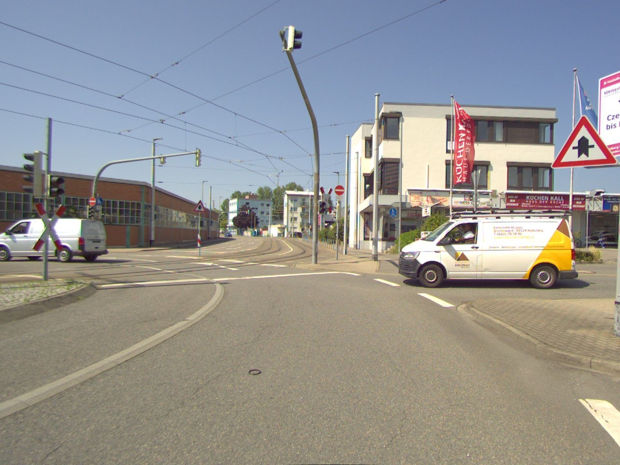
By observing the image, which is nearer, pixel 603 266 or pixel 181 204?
pixel 603 266

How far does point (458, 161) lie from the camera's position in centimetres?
1915

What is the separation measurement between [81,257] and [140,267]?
589 centimetres

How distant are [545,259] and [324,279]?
6218 millimetres

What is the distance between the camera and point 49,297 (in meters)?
6.99

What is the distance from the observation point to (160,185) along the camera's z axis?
41.1 metres

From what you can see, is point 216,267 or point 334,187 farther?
point 334,187

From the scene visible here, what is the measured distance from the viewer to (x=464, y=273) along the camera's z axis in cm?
1038

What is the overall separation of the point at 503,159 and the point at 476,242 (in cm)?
2300

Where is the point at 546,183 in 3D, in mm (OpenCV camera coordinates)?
(19081, -3768, 29573)

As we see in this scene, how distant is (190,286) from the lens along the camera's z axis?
9338mm

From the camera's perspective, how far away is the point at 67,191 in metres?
31.9

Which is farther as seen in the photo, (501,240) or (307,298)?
(501,240)

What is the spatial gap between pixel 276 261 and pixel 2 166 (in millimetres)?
23863

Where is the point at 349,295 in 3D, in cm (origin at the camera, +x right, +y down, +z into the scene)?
(89, 135, 853)

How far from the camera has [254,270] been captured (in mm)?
14080

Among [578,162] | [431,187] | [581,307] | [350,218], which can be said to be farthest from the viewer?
[350,218]

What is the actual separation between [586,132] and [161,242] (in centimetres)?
3683

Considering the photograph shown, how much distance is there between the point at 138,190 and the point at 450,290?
3277cm

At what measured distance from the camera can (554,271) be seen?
9992 millimetres

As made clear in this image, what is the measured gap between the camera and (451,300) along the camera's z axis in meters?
8.22

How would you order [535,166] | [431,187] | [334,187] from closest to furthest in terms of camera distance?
1. [334,187]
2. [431,187]
3. [535,166]

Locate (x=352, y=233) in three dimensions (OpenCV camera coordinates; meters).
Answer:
(4.51, 0.08, 40.24)
